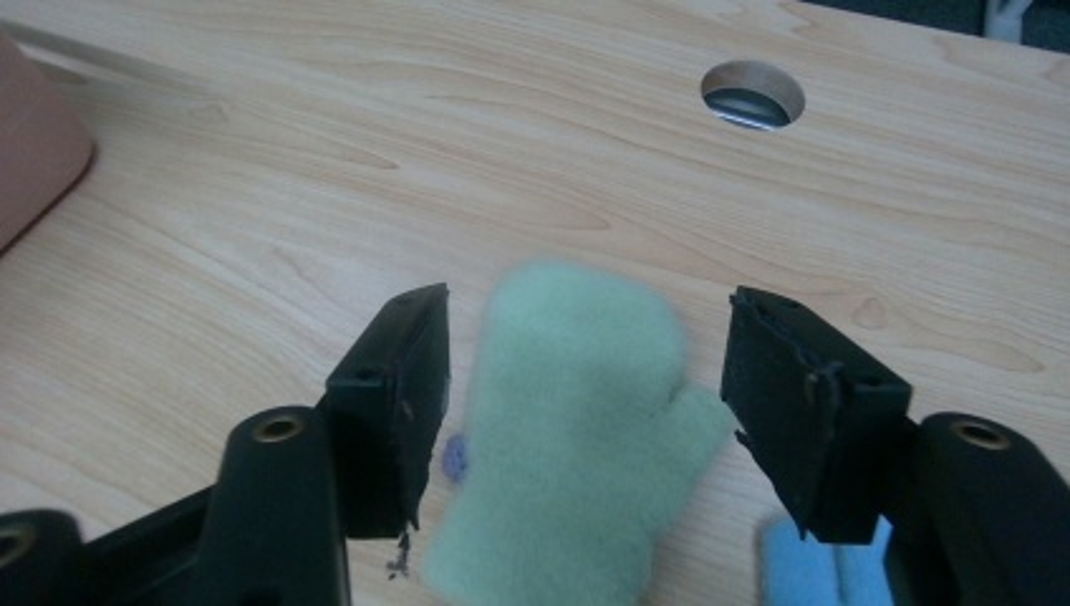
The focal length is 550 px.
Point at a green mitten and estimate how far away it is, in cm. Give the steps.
Pixel: (596, 435)
Opposite edges: (468, 423), (696, 480)
Size in the image = √((696 - 468)² + (480 - 423)²) = 235 px
Physical size ≈ 7.0 cm
Depth = focal length · physical size / size in the image = 550 · 7.0 / 235 = 16.4 cm
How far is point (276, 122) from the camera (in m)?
0.260
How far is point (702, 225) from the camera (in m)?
0.227
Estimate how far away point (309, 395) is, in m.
0.192
